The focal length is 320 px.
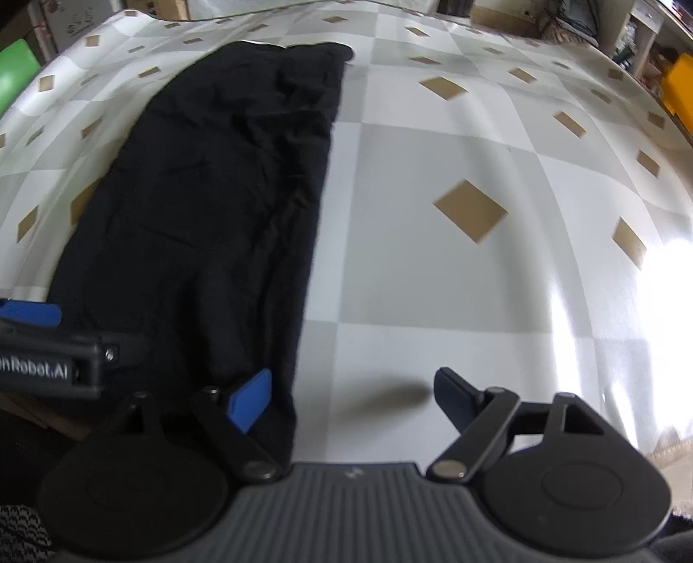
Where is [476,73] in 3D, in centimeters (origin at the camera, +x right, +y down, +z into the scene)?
(19.0, -35.0, 38.3)

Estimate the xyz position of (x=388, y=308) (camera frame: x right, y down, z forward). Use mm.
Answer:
(20, 5, 182)

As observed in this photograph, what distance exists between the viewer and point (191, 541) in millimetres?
36

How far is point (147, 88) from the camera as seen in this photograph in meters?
0.32

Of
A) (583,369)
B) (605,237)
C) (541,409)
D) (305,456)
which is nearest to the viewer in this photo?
(541,409)

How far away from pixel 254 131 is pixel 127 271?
15.2 centimetres

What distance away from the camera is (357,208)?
213 mm

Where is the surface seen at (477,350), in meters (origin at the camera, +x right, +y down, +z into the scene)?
(0.070, 0.028, 0.172)

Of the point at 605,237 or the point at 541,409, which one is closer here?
the point at 541,409

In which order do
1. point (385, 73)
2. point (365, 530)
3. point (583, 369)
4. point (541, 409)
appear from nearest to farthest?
point (365, 530)
point (541, 409)
point (583, 369)
point (385, 73)

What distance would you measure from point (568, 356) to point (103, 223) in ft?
1.15

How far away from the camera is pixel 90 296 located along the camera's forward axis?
0.566 feet

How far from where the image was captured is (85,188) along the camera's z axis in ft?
0.74

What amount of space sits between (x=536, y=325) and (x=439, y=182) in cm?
12.5

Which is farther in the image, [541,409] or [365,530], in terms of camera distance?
[541,409]

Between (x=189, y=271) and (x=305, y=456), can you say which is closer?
(x=305, y=456)

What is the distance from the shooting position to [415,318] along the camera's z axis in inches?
7.08

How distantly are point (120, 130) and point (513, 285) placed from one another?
43.6 centimetres

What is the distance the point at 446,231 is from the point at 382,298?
67 millimetres

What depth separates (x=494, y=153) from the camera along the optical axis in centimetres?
24.9

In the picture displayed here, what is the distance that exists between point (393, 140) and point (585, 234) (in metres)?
0.18

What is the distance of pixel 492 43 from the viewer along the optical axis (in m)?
0.53

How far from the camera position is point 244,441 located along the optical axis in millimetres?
67
